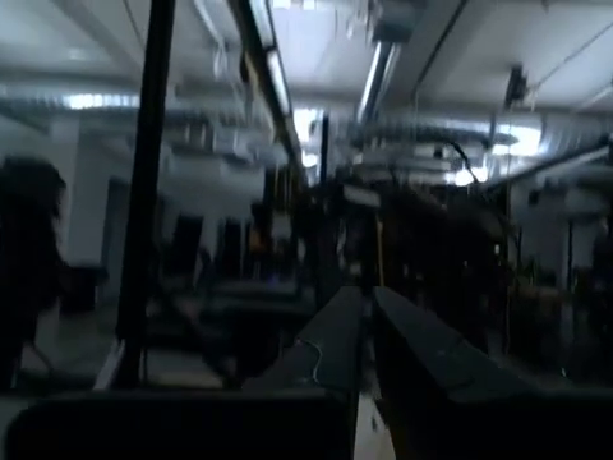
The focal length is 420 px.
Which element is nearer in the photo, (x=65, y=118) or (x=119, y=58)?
(x=119, y=58)

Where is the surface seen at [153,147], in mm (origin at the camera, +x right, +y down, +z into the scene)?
(-280, -152, 778)

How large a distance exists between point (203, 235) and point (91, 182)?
176.6 centimetres

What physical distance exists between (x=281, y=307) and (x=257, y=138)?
14.809 feet

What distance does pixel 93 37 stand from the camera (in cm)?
401.3

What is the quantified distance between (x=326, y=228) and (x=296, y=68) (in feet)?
12.67

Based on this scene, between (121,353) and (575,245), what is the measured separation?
5371 millimetres

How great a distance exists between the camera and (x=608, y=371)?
419.3 cm

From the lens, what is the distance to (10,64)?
4487 millimetres

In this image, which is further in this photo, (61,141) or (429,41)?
(61,141)

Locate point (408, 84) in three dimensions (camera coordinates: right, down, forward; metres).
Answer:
(1.153, -1.638, 4.620)

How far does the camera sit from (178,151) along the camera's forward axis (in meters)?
5.23

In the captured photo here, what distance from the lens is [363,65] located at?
4081 millimetres

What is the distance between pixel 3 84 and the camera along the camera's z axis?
15.156 ft

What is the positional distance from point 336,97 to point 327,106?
18.2 cm

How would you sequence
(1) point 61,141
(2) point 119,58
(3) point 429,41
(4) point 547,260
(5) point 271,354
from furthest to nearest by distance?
1. (1) point 61,141
2. (4) point 547,260
3. (2) point 119,58
4. (3) point 429,41
5. (5) point 271,354

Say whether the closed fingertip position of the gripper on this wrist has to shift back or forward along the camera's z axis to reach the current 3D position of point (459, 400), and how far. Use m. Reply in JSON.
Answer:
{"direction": "back", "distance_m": 0.052}

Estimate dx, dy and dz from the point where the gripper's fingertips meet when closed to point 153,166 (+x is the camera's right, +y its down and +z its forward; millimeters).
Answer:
(-297, -136, 670)

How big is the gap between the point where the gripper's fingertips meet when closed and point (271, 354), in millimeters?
1006

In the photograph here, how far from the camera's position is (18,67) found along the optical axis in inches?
178.21

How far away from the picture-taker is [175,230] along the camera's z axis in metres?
5.15

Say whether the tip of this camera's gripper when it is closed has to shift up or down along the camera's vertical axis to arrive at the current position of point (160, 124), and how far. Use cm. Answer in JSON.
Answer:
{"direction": "up", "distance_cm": 21.6}

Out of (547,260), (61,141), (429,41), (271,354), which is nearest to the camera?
(271,354)

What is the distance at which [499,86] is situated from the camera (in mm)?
4445

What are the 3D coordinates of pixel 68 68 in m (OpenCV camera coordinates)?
(-2.512, -1.707, 4.483)

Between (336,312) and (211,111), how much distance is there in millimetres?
5509
